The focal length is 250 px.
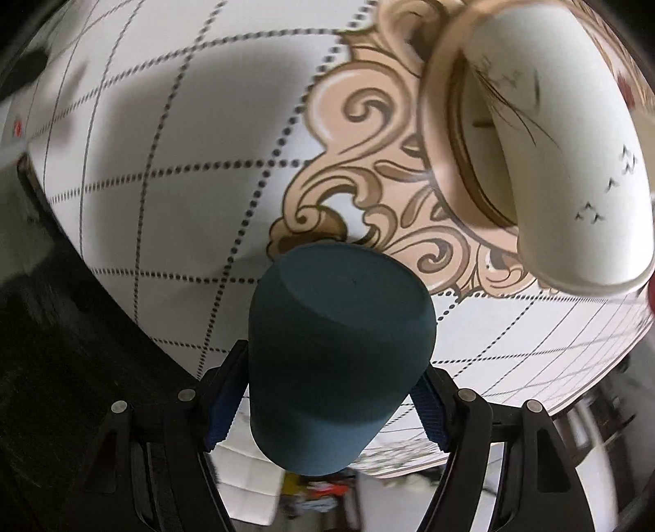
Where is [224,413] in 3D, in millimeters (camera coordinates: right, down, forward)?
(-36, 49, 76)

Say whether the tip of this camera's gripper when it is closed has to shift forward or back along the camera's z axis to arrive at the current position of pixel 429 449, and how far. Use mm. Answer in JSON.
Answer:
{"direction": "forward", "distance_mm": 148}

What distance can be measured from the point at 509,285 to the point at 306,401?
134 mm

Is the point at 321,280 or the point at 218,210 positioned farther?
the point at 218,210

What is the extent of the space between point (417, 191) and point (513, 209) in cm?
5.6

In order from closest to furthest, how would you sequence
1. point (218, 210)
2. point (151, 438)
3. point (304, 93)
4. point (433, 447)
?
point (151, 438)
point (304, 93)
point (218, 210)
point (433, 447)

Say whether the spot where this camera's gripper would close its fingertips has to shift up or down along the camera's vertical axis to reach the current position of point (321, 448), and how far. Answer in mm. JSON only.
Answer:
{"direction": "down", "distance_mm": 34}

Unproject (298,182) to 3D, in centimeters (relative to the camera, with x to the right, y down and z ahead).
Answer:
(-1.1, -4.1, 10.2)

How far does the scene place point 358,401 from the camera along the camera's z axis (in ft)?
0.24

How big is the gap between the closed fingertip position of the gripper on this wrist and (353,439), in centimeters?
5.3

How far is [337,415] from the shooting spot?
75mm

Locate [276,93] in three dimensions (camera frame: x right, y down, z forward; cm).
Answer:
(-2.0, -7.4, 8.1)

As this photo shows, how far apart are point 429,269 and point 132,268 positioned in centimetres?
17.8

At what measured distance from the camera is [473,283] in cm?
12.6

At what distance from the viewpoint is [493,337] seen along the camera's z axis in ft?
0.49

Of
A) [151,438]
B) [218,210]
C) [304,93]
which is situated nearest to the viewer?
[151,438]

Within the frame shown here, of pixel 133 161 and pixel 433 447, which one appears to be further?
pixel 433 447

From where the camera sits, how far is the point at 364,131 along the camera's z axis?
0.09 metres

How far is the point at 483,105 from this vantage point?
0.07 metres

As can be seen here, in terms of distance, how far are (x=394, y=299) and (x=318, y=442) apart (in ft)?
0.21

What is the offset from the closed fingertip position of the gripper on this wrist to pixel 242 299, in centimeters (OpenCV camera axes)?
(-4.8, -2.5, 0.8)

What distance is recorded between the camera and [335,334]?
70mm

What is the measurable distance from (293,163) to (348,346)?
0.08m

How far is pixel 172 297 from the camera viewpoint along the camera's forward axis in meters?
0.14

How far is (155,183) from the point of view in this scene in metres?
0.10

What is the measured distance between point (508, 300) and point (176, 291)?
20.9 cm

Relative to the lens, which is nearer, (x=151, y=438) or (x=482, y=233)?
(x=151, y=438)
